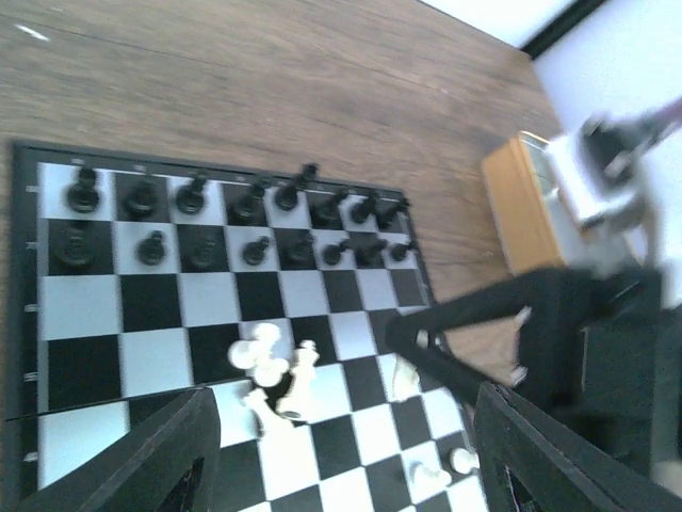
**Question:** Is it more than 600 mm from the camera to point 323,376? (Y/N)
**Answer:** N

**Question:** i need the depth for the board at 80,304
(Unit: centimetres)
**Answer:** 20.5 cm

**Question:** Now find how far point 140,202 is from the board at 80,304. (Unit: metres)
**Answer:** 0.063 m

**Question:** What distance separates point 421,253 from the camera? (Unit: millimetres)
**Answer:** 361 mm

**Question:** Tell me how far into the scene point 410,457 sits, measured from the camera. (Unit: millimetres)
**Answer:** 275 mm

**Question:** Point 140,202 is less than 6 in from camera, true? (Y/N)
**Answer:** N

